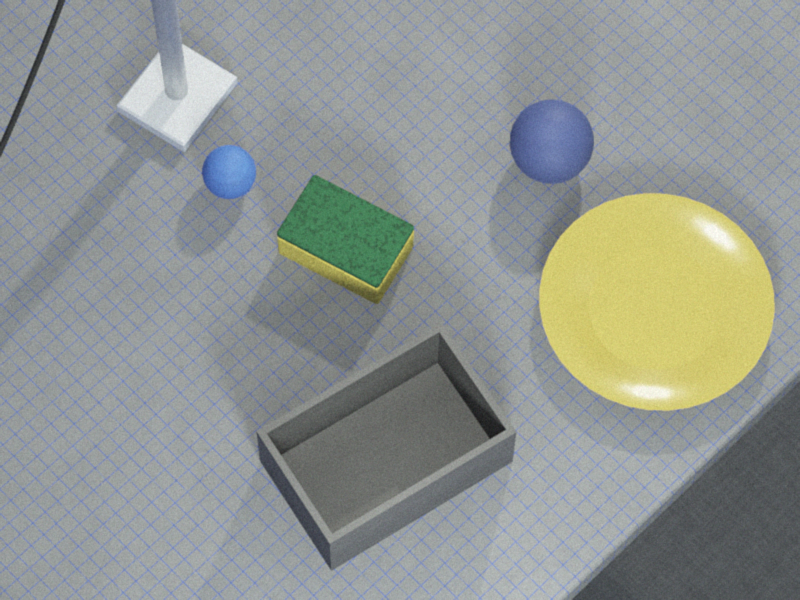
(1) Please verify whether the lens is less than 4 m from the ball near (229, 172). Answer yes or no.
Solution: Yes.
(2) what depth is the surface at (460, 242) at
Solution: 2.27 m.
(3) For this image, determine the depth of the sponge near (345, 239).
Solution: 2.23 m.
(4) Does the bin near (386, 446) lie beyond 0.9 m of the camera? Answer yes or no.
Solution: Yes.
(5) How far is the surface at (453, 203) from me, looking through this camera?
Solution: 2.29 m.
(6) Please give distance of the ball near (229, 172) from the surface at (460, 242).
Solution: 0.19 m.
